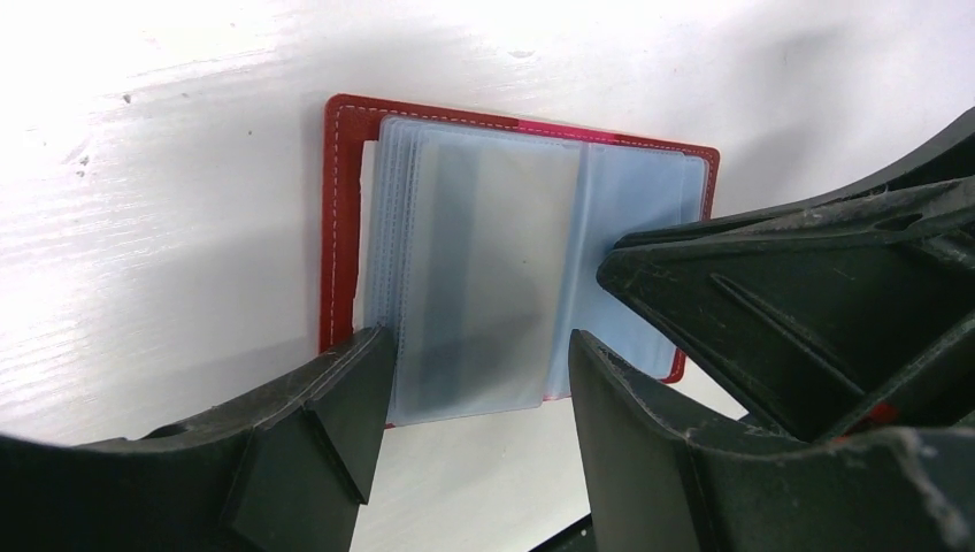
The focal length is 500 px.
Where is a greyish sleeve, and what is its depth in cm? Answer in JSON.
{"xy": [489, 265], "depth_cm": 16.2}
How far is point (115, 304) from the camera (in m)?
0.12
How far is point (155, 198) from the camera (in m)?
0.12
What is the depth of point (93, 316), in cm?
12.0
